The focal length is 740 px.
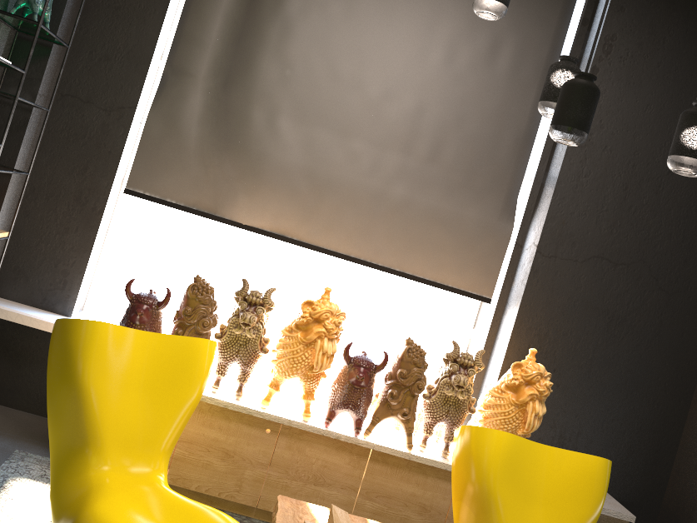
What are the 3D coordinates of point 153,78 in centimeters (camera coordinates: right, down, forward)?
(-114, -106, 419)

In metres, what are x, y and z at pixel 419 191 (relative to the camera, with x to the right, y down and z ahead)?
(0.40, -0.40, 4.22)

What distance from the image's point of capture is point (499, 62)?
13.8 ft

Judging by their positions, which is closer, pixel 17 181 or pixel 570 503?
pixel 570 503

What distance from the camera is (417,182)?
4.21 m

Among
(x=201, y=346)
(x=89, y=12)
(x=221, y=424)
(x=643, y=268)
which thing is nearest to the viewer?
(x=201, y=346)

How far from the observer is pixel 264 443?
11.8ft

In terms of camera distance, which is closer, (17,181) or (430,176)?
(17,181)

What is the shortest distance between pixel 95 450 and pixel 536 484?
1.73 metres

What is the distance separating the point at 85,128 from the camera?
156 inches

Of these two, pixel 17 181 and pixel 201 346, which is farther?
pixel 17 181

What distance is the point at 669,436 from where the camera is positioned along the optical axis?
429cm

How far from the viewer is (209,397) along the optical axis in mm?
3522

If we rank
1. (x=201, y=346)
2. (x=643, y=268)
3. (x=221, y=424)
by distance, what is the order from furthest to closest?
(x=643, y=268), (x=221, y=424), (x=201, y=346)

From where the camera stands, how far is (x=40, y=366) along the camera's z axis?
4.05 meters

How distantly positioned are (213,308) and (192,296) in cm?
12

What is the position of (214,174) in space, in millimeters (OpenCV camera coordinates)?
(-753, -488, 4087)

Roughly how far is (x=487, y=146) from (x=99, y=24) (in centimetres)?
229

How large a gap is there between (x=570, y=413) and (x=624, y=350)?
46cm

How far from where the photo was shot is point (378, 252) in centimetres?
422

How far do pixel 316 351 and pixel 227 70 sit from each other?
5.45 feet

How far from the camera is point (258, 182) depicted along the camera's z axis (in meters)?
4.07

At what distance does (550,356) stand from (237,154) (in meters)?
2.06
